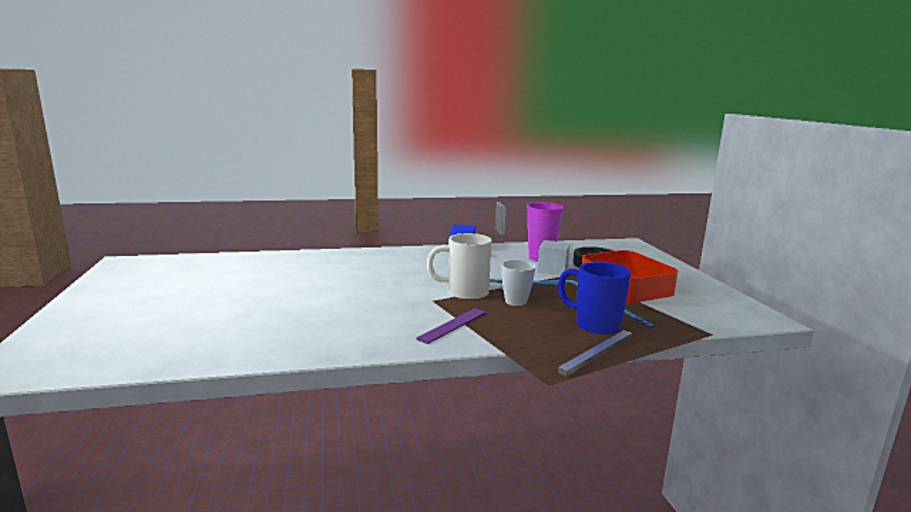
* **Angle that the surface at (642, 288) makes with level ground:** 90°
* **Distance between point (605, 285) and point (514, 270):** 15.2 centimetres
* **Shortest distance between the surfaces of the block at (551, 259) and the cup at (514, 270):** 13.3 centimetres
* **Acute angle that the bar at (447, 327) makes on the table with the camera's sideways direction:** 52°
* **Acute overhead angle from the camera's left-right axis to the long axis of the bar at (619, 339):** 45°
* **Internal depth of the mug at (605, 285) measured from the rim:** 8.3 centimetres
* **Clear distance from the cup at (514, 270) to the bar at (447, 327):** 5.5 centimetres
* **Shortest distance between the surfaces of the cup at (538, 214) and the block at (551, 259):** 1.4 centimetres
